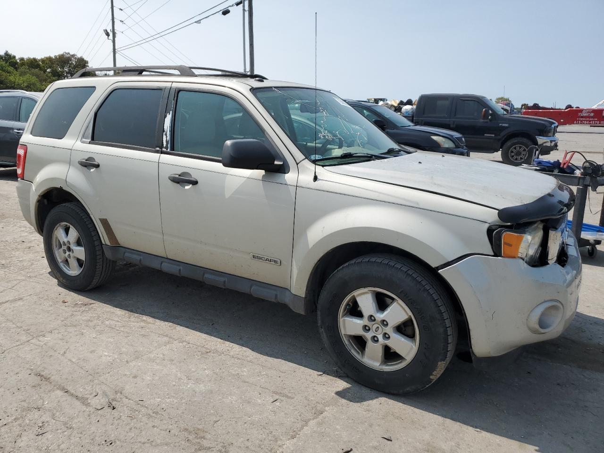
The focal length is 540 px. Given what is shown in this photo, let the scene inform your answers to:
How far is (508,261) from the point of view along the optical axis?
2820mm

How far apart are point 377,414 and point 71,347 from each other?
7.29 ft

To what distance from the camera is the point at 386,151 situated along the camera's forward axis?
13.7 feet

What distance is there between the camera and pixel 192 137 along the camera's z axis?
403cm

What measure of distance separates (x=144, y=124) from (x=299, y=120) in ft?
4.22

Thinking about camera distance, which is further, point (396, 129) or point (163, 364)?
point (396, 129)

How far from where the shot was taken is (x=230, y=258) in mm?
3826

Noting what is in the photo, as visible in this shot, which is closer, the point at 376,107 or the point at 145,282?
the point at 145,282

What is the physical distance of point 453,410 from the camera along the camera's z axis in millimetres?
3160

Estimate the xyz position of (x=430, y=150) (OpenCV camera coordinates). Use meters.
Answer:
(2.68, -1.59, 11.30)

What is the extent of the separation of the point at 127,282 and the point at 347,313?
277 centimetres

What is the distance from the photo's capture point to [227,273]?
12.9 ft

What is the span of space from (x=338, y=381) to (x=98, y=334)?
1878 millimetres

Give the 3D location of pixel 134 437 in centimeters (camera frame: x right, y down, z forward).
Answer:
(-88, 111, 285)

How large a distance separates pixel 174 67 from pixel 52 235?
75.4 inches

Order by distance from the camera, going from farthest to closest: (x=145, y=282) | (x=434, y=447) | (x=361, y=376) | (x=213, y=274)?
(x=145, y=282) > (x=213, y=274) > (x=361, y=376) > (x=434, y=447)

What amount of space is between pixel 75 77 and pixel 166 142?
161cm

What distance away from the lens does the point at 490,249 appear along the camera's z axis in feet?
9.31

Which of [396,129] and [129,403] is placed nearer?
[129,403]

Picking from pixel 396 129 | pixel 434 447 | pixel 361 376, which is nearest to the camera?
pixel 434 447

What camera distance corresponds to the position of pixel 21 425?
9.69ft

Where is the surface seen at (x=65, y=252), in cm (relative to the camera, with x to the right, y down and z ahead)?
(-213, 24, 488)

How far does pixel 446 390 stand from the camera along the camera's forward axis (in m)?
3.38
